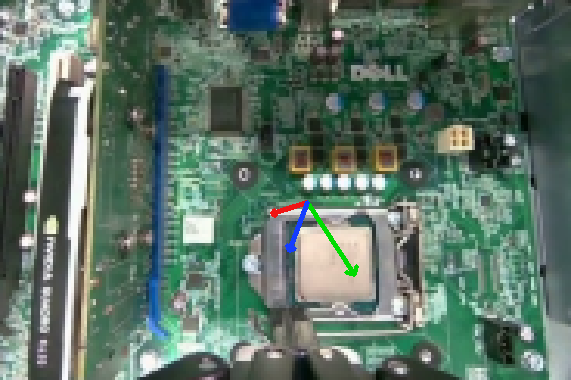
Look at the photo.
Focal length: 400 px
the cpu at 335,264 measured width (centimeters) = 3.2
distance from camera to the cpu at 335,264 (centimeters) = 16.4
